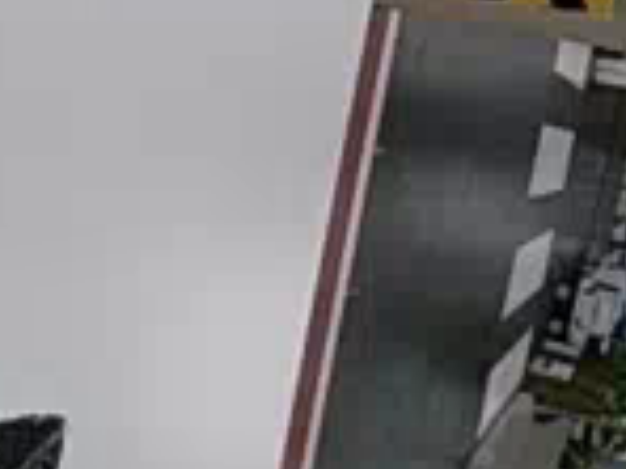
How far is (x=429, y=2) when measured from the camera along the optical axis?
7.600 feet

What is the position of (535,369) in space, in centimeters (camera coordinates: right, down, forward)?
(218.2, 131.9, 881.3)

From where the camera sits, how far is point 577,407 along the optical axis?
8.461 meters

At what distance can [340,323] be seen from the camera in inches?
138.69

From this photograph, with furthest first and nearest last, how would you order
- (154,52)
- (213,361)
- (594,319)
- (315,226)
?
(594,319) > (315,226) > (213,361) > (154,52)

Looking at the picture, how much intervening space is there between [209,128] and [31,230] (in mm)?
119

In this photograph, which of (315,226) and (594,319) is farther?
(594,319)

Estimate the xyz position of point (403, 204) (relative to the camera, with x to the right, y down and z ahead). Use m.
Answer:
(0.399, -0.128, 3.897)

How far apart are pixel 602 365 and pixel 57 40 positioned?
9.443m

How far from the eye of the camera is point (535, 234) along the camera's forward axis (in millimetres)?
7280

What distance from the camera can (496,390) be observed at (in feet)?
23.624

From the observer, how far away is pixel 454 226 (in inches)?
189.18

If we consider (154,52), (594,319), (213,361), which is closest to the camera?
(154,52)

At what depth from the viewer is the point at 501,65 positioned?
4941mm

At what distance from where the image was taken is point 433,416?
5.290 meters

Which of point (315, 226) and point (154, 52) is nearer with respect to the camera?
point (154, 52)

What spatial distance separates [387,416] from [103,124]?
416.8 cm

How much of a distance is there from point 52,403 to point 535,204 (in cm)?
685.7

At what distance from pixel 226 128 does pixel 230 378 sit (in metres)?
0.149

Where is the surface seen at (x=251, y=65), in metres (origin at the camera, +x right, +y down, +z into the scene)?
(-0.029, -0.086, 0.466)

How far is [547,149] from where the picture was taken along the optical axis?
22.946 ft

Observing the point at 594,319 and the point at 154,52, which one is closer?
the point at 154,52

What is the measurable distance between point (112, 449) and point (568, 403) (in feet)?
28.065
